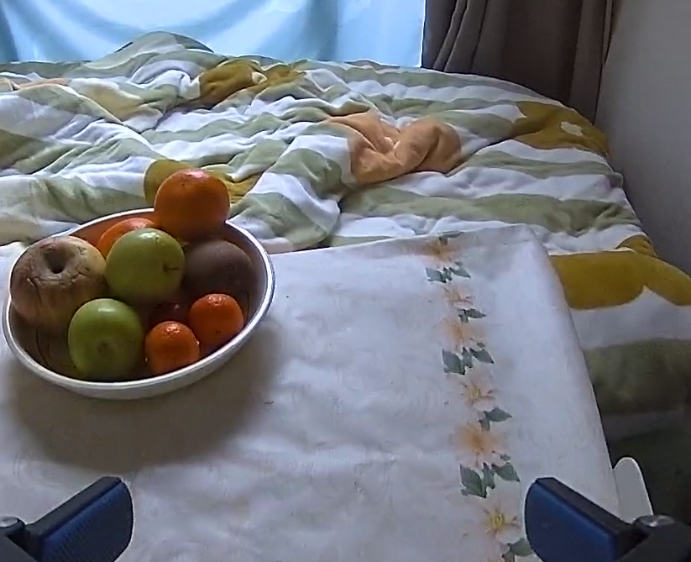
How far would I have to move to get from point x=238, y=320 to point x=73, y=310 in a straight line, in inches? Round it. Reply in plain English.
In the real scene, point x=238, y=320 and point x=73, y=310 are separated by 4 in, point to point.
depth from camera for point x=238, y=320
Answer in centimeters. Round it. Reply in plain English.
Seen from the camera, point x=238, y=320 lies at a depth of 40 cm.
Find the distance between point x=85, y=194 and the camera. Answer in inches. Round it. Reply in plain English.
Looking through the camera, point x=85, y=194 is about 33 in away.
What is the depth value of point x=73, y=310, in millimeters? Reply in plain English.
Point x=73, y=310 sits 380 mm from the camera.
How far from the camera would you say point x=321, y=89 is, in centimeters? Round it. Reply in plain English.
Along the camera's viewing axis, point x=321, y=89 is 119 cm out.
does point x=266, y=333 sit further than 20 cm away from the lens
yes
